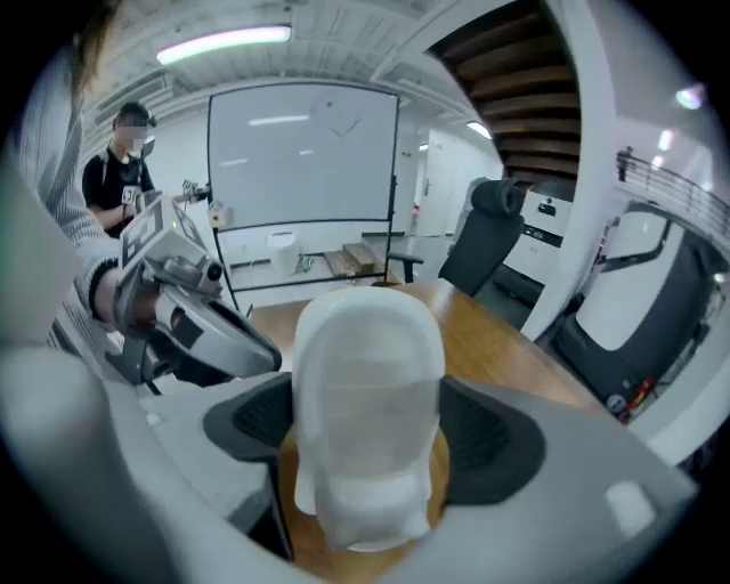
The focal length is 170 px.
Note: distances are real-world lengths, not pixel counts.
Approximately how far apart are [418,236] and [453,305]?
10.738 ft

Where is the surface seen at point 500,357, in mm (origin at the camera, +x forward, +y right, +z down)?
(281, 267, 134)

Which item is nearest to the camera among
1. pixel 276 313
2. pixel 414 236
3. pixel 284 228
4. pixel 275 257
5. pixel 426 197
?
pixel 276 313

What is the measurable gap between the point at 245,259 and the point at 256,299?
3.033 ft

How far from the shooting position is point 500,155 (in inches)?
63.68

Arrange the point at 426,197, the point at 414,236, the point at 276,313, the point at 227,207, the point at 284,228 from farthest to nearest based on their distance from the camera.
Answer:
the point at 414,236, the point at 426,197, the point at 284,228, the point at 227,207, the point at 276,313

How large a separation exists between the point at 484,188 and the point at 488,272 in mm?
392

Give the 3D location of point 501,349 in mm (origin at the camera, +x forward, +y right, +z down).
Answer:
(298, 284, 125)

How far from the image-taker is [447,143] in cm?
249.1

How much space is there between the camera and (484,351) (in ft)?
0.975

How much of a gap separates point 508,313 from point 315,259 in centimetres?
267.5

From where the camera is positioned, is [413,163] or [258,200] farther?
[413,163]

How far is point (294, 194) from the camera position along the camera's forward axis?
36.84 inches

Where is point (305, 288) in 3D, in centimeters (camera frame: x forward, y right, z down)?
(225.2, -83.3, -3.6)

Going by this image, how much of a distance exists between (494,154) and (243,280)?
568.5 cm

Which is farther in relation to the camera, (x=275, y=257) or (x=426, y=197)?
(x=426, y=197)

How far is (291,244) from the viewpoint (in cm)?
203.2

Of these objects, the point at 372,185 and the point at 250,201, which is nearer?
the point at 250,201

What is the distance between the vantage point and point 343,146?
0.875m

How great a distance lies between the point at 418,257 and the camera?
1.108 m

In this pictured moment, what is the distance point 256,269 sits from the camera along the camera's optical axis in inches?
95.81

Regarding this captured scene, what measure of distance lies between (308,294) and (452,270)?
1.793 metres

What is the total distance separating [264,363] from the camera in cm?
10.8
